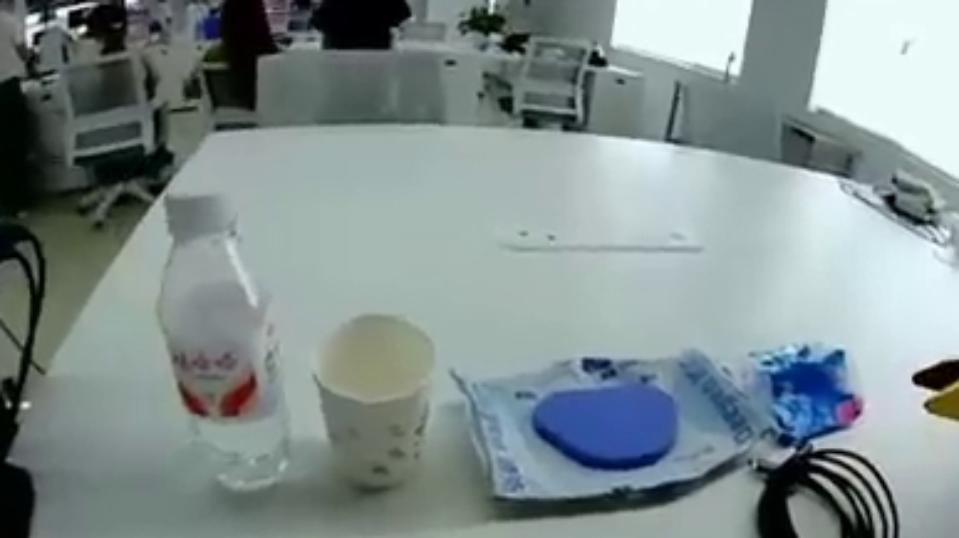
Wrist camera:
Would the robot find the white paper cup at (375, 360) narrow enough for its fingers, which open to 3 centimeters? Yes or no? no
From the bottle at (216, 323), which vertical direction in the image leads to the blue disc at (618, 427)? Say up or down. down
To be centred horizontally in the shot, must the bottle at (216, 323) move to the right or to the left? right
